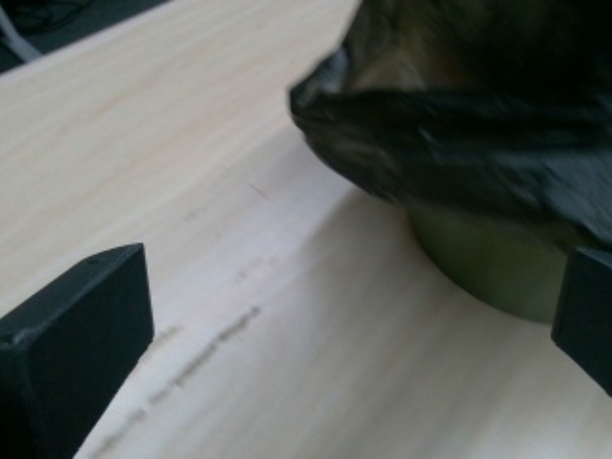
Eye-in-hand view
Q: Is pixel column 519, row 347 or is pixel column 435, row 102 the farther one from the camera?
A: pixel column 519, row 347
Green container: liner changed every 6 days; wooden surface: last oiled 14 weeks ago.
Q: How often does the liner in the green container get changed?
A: It gets changed every 6 days.
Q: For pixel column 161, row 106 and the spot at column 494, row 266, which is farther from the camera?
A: pixel column 161, row 106
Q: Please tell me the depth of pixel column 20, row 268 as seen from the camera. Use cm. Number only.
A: 25.1
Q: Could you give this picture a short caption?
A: Lined green container on pale wood
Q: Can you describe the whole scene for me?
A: A dark olive-green, rounded container lined with a black plastic bag stands on a pale wooden surface with some brown marks in its grain. Two black gripper fingers show at the left and right edges, open with a gap between them. The picture is a little blurry, and a dark area with what looks like a pale cable is visible in the top left corner.
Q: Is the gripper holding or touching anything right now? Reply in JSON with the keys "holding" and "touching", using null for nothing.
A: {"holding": null, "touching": null}
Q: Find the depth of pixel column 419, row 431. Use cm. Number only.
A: 19.1
